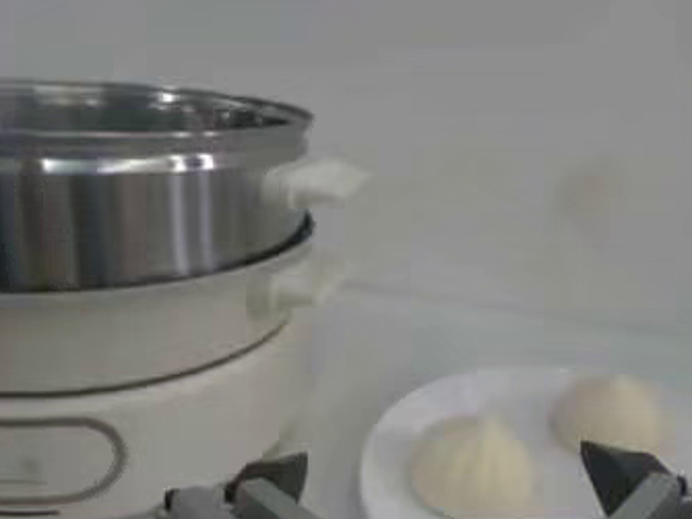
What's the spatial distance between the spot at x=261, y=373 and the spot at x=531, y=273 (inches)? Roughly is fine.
around 16 in

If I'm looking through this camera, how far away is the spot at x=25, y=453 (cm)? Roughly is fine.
around 36 cm

